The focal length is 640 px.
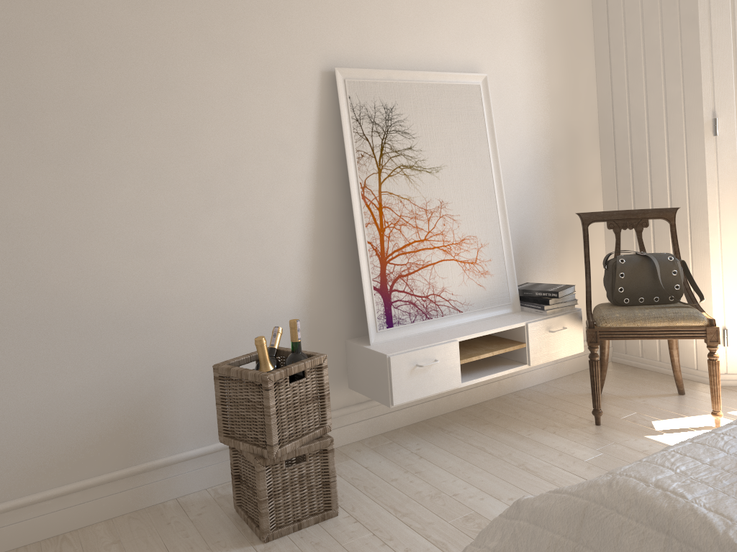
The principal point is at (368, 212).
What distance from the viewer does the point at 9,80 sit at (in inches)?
81.7

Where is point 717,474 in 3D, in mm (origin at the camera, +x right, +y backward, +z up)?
(663, -1205, -499)

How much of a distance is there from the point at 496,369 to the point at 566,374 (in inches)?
32.2

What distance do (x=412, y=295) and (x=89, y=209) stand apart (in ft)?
4.38

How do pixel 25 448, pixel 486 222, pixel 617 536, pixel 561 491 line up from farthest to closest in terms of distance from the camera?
1. pixel 486 222
2. pixel 25 448
3. pixel 561 491
4. pixel 617 536

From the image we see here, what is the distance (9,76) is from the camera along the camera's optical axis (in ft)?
6.81

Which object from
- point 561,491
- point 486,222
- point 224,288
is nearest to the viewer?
point 561,491

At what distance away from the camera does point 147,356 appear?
230 cm

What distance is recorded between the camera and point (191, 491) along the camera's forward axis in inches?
93.4

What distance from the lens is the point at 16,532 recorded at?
6.80 ft

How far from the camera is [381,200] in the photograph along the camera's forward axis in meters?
2.73

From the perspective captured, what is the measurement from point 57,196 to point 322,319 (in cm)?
113

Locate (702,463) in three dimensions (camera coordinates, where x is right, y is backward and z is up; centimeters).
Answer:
(66, -126, -50)

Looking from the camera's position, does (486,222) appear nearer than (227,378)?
No

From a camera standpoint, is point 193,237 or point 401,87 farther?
point 401,87

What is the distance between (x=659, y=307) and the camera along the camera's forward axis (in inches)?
109

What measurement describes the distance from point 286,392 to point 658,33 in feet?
8.47

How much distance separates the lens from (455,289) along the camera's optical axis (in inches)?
113

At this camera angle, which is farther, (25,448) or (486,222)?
(486,222)

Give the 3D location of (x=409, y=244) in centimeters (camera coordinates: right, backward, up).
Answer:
(18, -277, -14)

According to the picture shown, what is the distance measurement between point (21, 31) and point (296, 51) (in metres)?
1.00

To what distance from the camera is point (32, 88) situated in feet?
6.92

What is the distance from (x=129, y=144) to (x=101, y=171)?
5.4 inches
